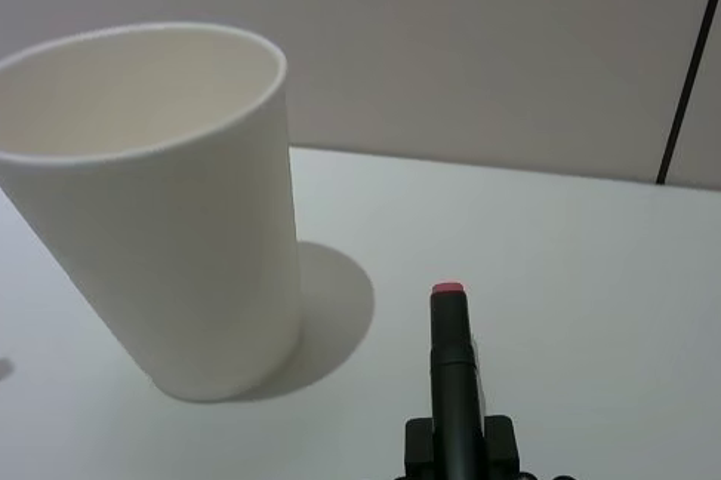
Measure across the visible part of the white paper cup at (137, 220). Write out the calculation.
True span ≈ 12.1 cm
Opposite edges: (125, 27), (147, 373)
Span in pixels = √((147 − 125)² + (373 − 27)²) = 347 px
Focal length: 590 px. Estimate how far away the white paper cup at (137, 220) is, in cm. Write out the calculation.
Depth = focal length × true span ÷ span in pixels = 590 × 12.1 ÷ 347 = 20.6 cm
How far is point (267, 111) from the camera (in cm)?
15.9
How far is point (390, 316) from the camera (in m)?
0.26
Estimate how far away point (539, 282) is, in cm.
27.2
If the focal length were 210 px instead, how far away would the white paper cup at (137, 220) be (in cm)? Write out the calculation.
Depth = focal length × true span ÷ span in pixels = 210 × 12.1 ÷ 347 = 7.3 cm
